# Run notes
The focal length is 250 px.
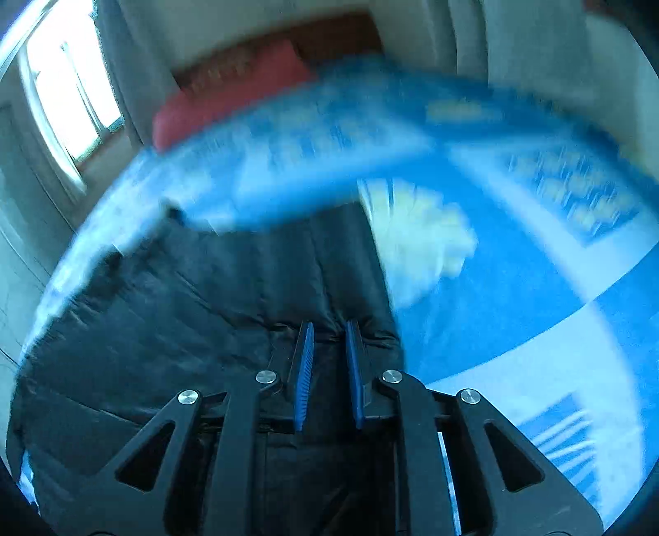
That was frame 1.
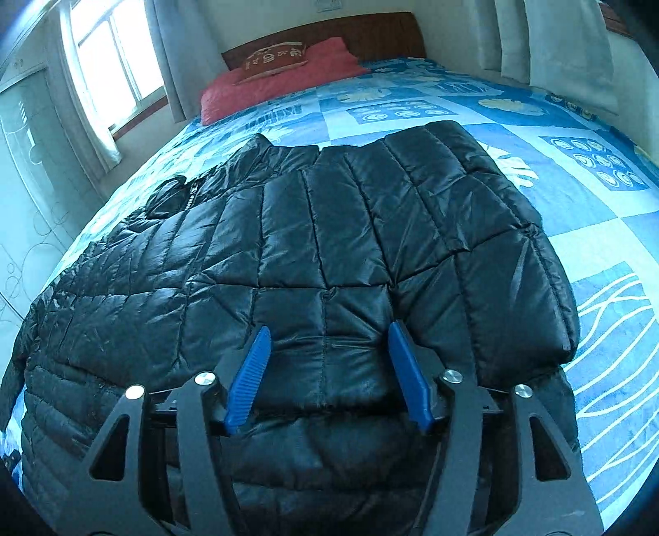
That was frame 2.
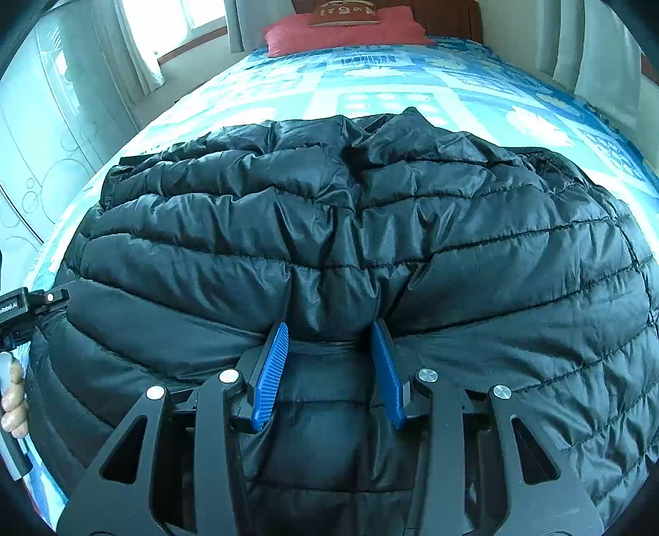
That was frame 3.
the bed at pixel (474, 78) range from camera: 39.1 centimetres.
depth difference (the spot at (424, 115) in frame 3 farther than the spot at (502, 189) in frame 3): 15.6 centimetres.
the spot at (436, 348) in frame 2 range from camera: 9.6 centimetres.
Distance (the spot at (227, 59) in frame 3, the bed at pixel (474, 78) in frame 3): 167.8 centimetres.
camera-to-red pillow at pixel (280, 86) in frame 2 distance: 86.9 centimetres.
